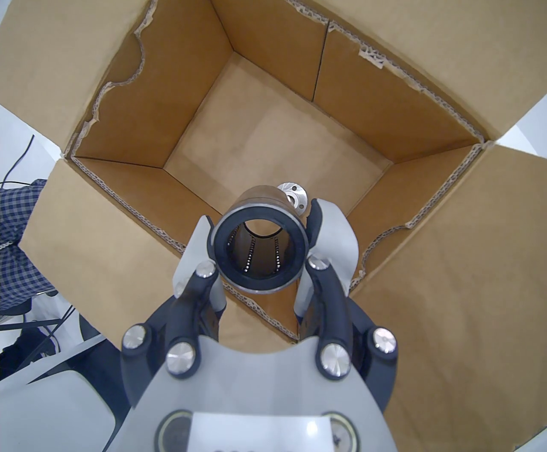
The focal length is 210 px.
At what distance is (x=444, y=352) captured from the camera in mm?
123

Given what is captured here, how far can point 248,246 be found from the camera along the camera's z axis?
0.436 ft

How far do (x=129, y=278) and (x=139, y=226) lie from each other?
5.2 centimetres

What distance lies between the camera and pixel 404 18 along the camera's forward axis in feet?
0.391

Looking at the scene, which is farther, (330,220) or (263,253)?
(263,253)

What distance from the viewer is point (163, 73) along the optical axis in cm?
22.7

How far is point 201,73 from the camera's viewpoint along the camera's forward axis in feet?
0.912

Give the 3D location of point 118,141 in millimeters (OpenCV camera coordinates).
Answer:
(-173, -90, 237)

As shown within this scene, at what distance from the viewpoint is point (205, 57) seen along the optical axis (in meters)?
0.263

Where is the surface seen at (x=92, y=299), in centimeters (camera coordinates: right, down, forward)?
(-17.3, 8.3, 19.9)

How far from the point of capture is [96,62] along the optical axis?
172mm

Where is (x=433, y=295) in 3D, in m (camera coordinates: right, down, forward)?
(0.116, 0.053, 0.130)

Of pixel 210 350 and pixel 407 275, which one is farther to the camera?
pixel 407 275

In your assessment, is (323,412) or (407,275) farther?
(407,275)

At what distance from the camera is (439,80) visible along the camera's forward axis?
5.00 inches

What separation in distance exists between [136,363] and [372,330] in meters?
0.082

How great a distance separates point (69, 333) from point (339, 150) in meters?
1.702

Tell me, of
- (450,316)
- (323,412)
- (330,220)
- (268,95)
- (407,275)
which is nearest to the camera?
(323,412)

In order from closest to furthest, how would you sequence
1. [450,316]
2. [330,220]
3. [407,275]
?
1. [330,220]
2. [450,316]
3. [407,275]

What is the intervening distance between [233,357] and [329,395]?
0.028 meters

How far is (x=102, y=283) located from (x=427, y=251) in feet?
0.948

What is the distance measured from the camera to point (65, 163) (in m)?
0.196

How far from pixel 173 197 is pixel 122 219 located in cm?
8.9
